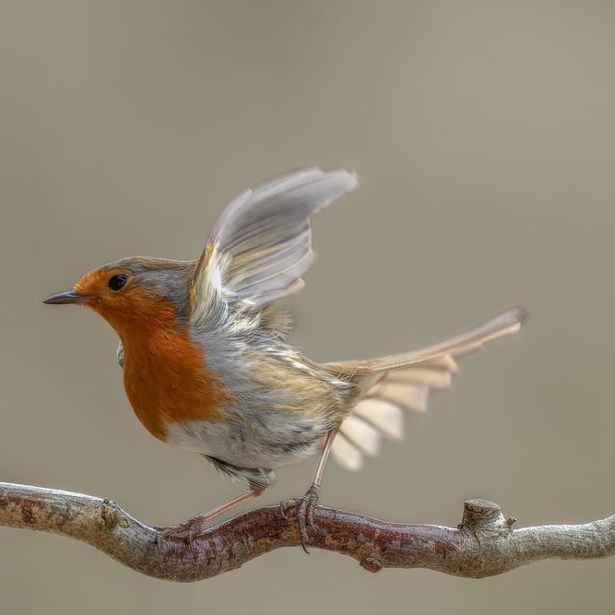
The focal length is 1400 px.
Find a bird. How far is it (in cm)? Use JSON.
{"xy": [247, 351], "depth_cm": 38.0}
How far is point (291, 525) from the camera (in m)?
0.37
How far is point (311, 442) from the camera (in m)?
0.39
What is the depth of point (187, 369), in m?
0.37
